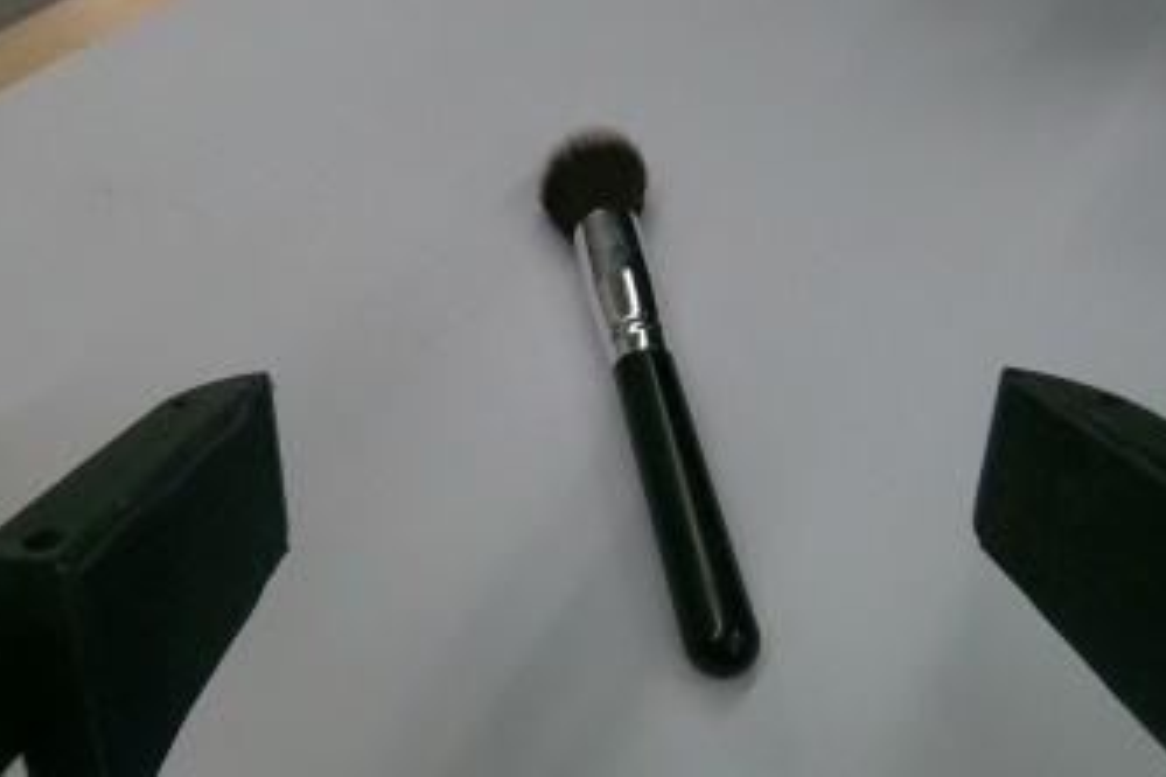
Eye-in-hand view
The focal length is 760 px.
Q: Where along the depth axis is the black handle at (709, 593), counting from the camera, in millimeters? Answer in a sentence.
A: The distance from the camera to the black handle at (709, 593) is 163 mm.
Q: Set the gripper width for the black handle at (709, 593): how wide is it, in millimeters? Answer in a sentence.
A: The real width of the black handle at (709, 593) is roughly 15 mm.
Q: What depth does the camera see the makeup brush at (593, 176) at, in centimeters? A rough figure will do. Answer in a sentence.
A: The makeup brush at (593, 176) lies at roughly 23 cm from the camera.
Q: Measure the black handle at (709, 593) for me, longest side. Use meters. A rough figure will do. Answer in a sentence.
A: The overall length of the black handle at (709, 593) works out to 0.08 m.
